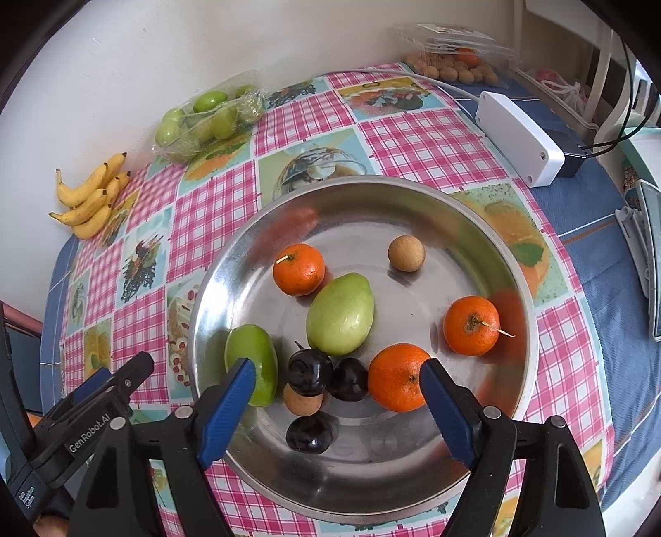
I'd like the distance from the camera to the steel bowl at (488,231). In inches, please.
5.6 inches
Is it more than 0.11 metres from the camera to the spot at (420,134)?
yep
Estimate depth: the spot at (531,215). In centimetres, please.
16.9 centimetres
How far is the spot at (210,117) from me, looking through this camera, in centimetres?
25.6 centimetres
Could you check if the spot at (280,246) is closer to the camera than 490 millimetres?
yep
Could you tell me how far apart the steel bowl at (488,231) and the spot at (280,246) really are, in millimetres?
155 millimetres
